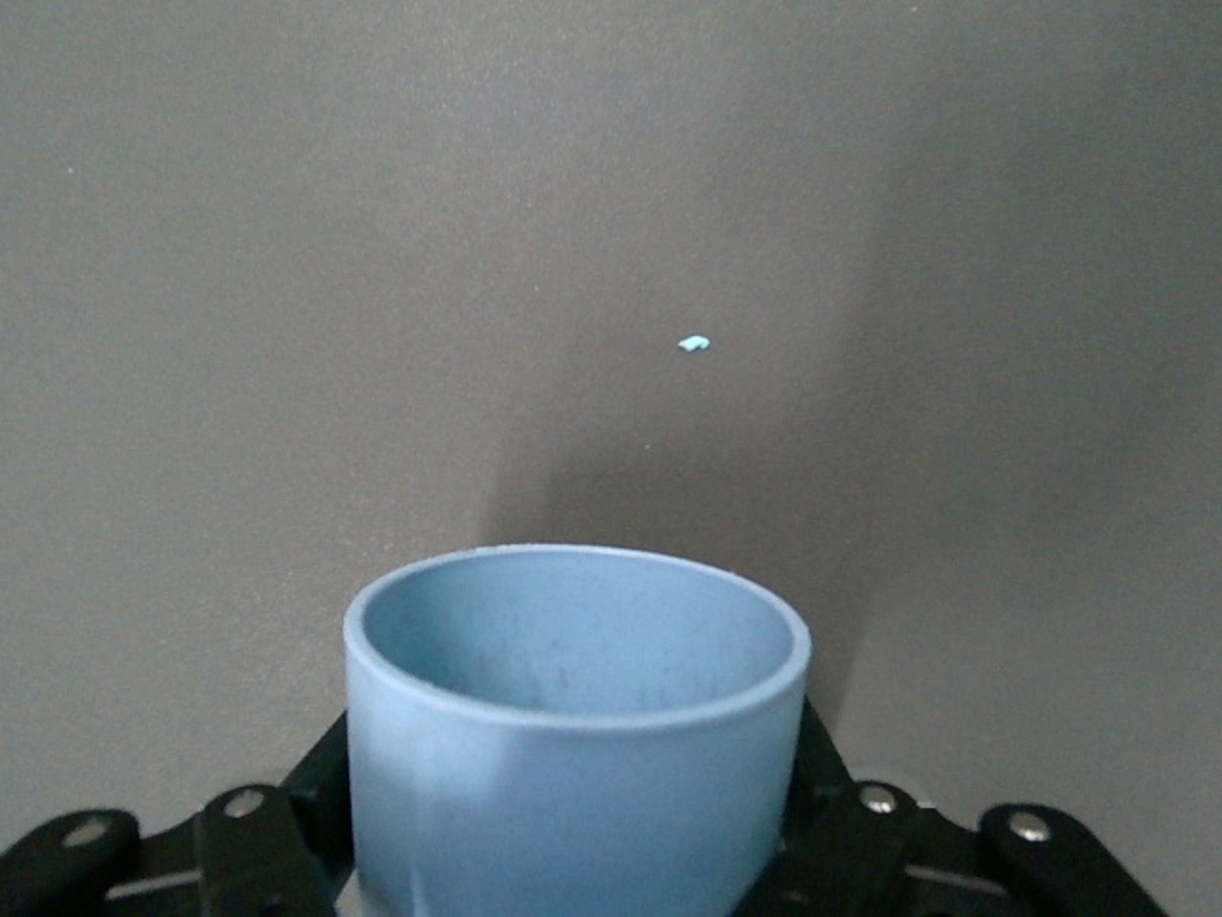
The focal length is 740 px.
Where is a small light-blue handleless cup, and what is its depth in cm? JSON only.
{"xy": [596, 755], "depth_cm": 9.4}
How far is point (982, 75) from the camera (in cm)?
18.0
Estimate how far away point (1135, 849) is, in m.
0.189
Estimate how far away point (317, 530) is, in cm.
19.2
